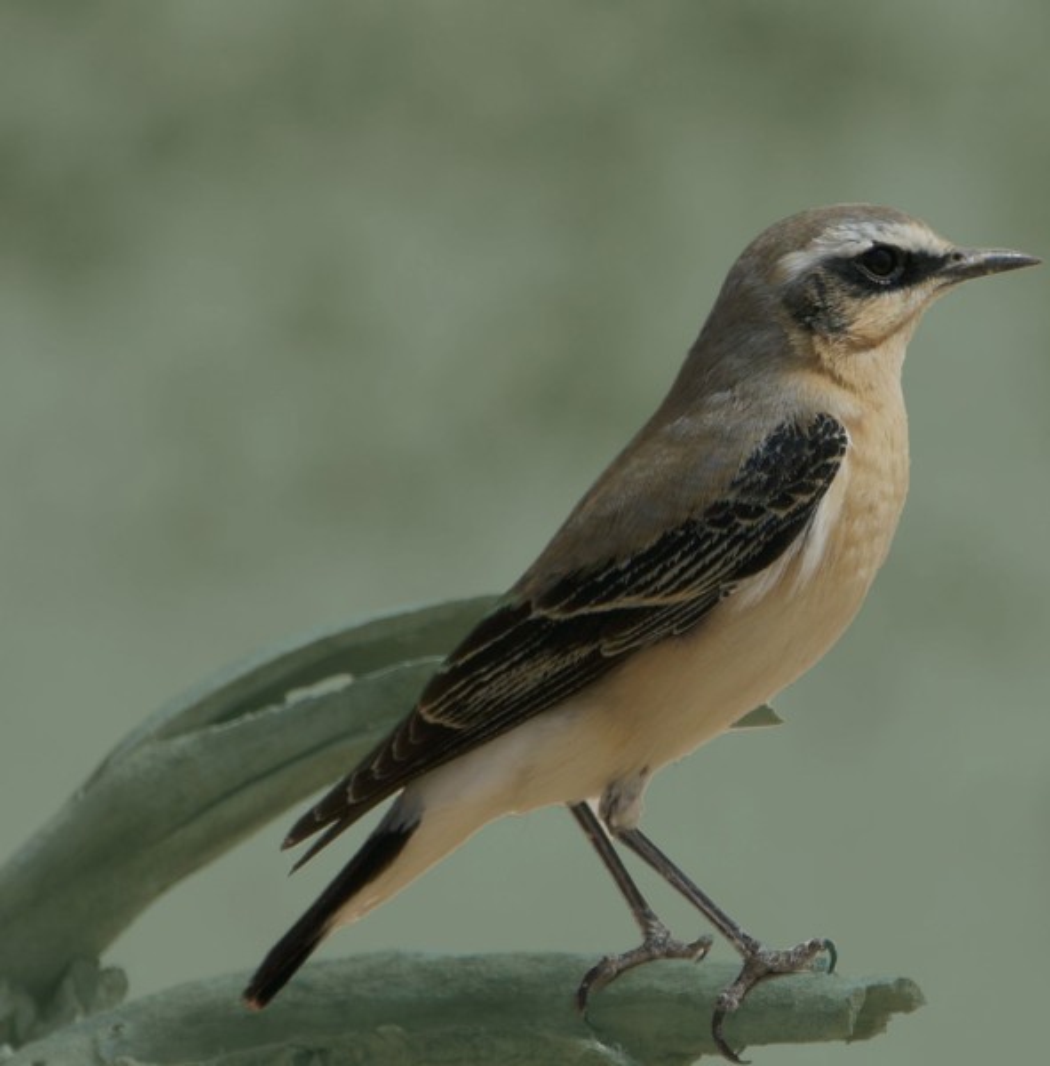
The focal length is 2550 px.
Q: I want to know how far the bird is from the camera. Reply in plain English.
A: The camera is 34.4 cm from the bird.
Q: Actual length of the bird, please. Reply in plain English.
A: About 13.8 cm.
